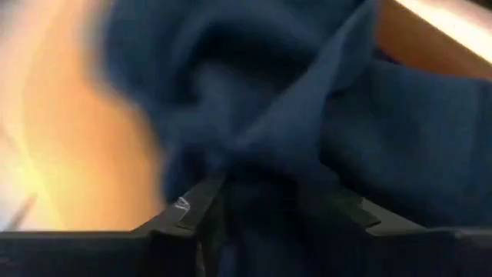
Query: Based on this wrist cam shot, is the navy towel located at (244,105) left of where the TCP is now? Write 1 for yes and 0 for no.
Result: 1
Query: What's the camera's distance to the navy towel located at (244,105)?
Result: 10.2cm
